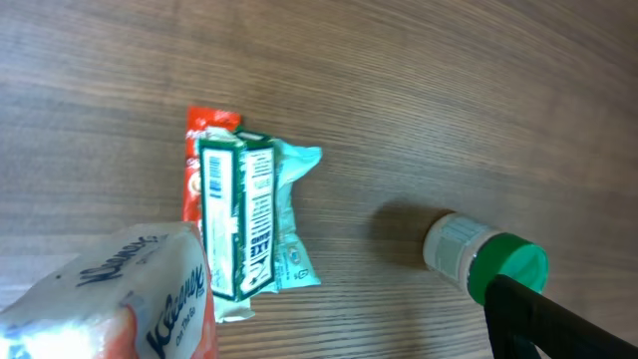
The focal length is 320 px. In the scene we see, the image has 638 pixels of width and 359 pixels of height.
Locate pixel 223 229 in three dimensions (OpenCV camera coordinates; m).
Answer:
(-0.052, 0.027, 0.177)

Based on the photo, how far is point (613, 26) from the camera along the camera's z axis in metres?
0.36

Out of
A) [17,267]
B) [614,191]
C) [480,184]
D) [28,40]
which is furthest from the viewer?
[614,191]

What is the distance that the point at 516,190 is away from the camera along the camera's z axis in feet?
1.18

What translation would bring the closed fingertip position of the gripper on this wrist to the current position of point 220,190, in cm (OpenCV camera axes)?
(-5.2, -2.8, 7.7)

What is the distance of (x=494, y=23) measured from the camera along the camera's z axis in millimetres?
297

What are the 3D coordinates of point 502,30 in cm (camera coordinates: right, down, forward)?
(17.3, -14.1, 30.2)

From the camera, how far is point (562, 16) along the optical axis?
0.33m

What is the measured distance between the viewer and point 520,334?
75 millimetres

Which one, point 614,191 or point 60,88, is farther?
point 614,191

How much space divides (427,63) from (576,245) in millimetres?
351

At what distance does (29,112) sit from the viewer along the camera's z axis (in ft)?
0.60

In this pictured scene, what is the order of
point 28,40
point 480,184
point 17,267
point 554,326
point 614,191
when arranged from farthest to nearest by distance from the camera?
point 614,191 → point 480,184 → point 17,267 → point 28,40 → point 554,326

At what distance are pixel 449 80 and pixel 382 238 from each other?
156 millimetres

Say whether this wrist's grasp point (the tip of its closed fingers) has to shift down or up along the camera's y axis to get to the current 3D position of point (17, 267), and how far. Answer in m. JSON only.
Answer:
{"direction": "down", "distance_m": 0.020}

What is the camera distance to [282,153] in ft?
0.69

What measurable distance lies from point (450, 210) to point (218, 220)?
23.9cm

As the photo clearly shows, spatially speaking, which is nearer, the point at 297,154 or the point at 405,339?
the point at 297,154

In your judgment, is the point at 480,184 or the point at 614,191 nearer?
the point at 480,184

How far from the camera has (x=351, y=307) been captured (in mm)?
305

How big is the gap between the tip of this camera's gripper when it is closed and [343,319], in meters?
0.23

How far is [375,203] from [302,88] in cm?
11.9

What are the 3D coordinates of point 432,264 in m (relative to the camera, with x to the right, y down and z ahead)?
(0.108, 0.080, 0.308)

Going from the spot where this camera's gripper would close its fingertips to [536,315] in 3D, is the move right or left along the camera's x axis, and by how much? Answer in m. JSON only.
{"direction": "right", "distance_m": 0.049}

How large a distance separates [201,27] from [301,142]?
0.10 metres

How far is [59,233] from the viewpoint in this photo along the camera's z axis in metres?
0.20

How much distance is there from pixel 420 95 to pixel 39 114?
27.1cm
